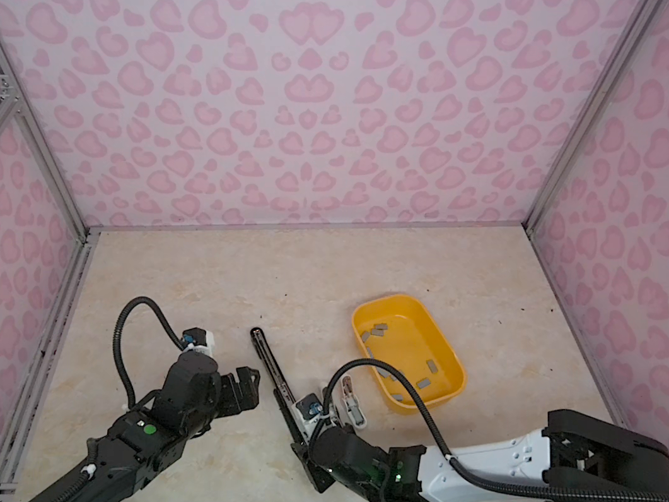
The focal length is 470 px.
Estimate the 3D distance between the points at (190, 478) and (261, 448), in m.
0.14
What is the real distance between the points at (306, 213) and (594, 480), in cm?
90.2
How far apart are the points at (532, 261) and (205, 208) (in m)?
0.83
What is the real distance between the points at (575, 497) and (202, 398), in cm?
43.6
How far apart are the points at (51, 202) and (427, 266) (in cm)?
92.7
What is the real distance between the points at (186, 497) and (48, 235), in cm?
69.4
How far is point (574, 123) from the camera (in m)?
1.05
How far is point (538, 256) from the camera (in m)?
1.23
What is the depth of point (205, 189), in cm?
118.1
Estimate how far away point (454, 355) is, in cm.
91.8
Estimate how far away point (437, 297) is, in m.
1.10
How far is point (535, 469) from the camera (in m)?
0.48
